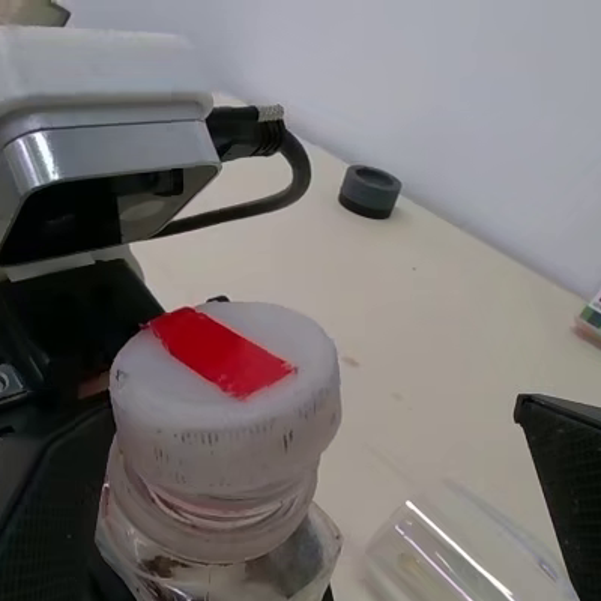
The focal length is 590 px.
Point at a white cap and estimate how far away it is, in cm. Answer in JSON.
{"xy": [226, 391], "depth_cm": 9.6}
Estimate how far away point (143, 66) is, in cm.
10.5
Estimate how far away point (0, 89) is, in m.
0.093
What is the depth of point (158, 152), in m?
0.108
